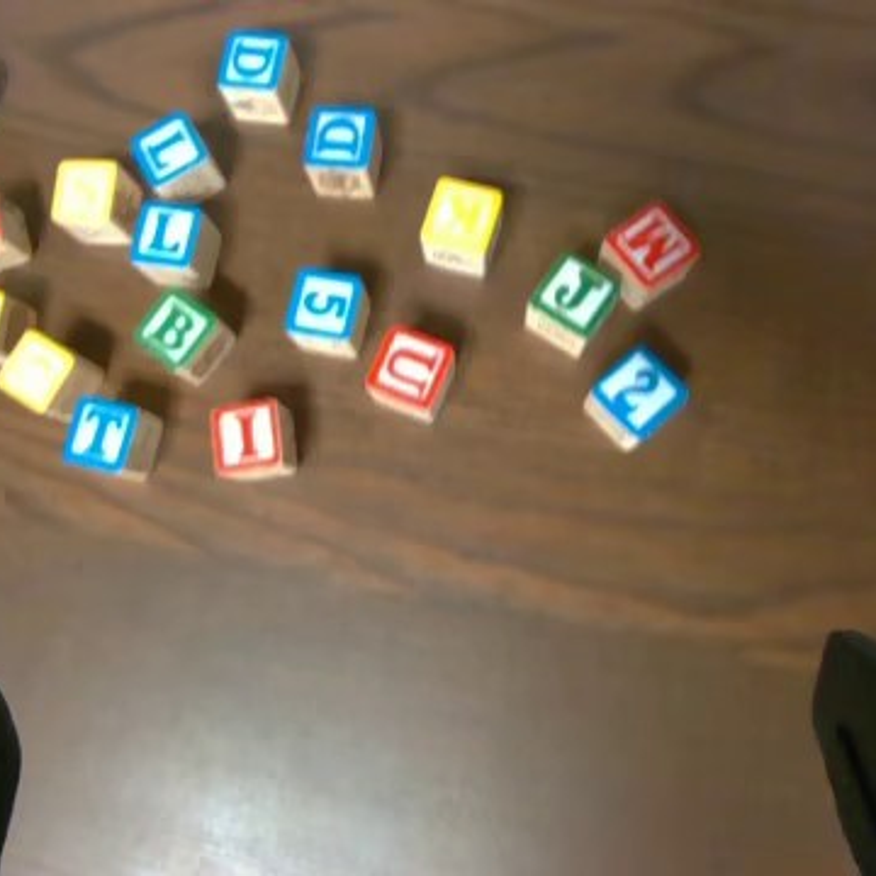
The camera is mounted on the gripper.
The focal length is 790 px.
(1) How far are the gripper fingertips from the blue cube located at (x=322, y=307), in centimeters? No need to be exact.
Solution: Approximately 27 centimeters.
